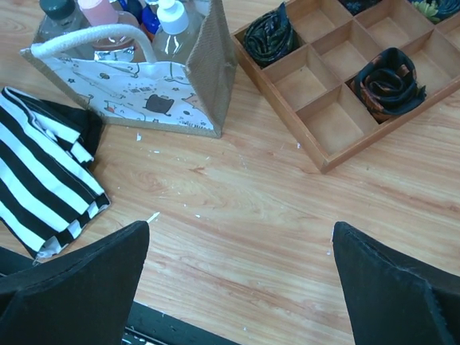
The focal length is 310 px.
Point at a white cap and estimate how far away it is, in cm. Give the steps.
Position in the image: (172, 15)
Edges: (158, 17), (187, 17)
Size in the image = 187 - 158 = 29 px
Actual size ≈ 3.1 cm
Distance from the camera = focal length · actual size / size in the image = 310 · 3.1 / 29 = 33.1 cm
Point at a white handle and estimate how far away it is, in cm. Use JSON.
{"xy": [75, 39], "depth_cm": 25.5}
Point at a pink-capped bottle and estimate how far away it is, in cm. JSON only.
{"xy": [114, 48], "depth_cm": 35.1}
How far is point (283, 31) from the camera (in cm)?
44.9
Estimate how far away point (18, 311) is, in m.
0.068
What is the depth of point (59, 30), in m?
0.358
